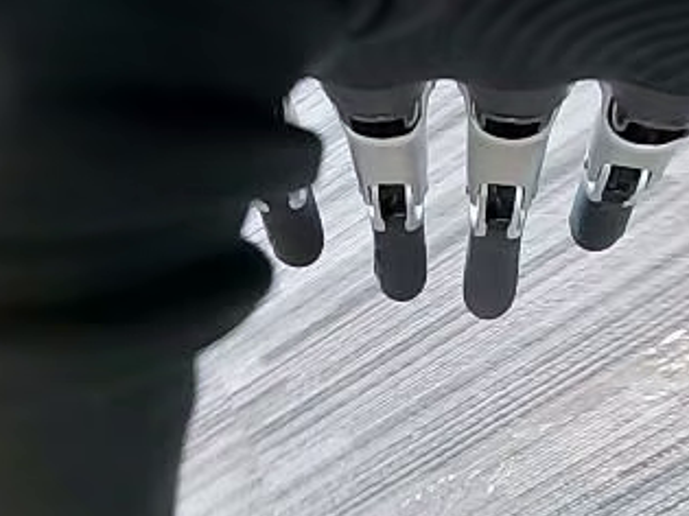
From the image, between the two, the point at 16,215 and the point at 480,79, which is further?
the point at 480,79

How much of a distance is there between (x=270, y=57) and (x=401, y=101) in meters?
0.063

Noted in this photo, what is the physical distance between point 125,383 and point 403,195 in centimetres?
9.9

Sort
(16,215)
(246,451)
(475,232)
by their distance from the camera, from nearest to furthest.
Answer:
(16,215) → (475,232) → (246,451)

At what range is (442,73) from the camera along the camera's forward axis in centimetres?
8.0

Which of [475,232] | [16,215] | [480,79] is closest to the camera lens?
[16,215]

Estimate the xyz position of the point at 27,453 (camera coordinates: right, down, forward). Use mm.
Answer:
(-22, 14, 50)

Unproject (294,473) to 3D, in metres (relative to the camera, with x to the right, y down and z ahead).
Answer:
(-0.049, 0.209, 0.642)

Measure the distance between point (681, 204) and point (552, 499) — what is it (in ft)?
0.932

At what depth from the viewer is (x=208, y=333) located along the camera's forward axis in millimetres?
57

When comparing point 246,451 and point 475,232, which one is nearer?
point 475,232

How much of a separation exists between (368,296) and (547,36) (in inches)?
23.44

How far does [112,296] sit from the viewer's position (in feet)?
0.167

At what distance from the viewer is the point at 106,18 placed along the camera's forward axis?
0.044 m

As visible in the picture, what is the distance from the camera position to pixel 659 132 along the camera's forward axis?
0.118 metres

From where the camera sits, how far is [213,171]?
0.052 meters

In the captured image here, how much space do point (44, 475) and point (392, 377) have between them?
1.926ft

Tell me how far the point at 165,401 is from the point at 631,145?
0.102 m

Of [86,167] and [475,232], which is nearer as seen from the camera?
[86,167]

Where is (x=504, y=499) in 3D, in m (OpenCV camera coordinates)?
(0.137, 0.209, 0.548)

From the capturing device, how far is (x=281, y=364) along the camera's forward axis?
2.248 feet

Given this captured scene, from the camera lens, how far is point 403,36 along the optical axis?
69mm

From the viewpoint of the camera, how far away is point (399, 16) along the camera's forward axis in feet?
0.209
